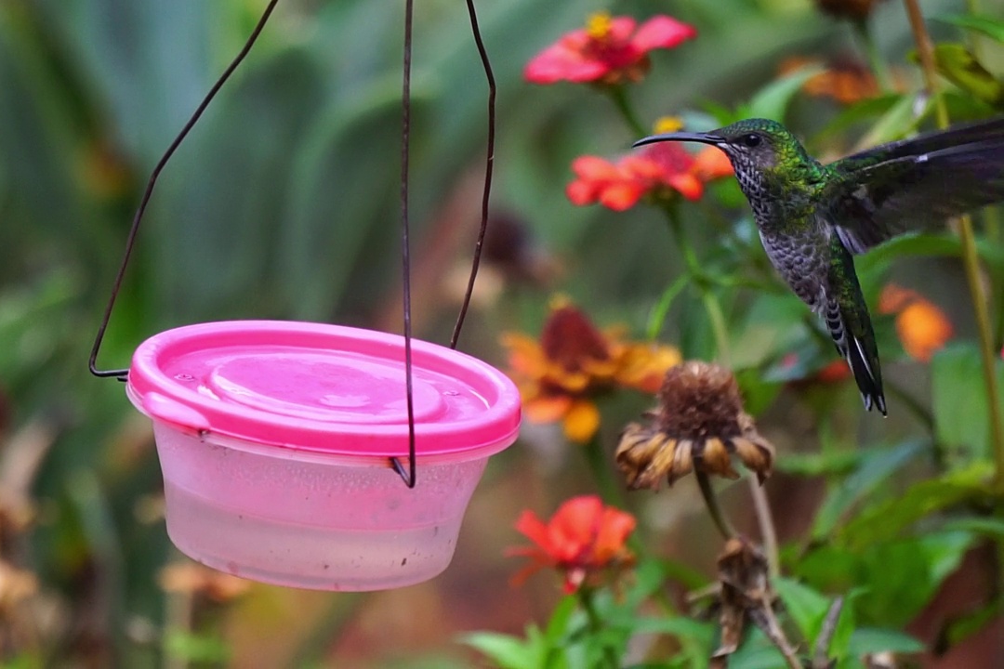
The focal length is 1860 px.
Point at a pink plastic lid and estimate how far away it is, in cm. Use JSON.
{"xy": [321, 388], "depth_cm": 51.2}
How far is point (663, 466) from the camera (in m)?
0.51
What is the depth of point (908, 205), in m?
0.52
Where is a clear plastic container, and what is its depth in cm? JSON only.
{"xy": [318, 450], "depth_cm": 45.5}
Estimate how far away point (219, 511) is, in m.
0.48
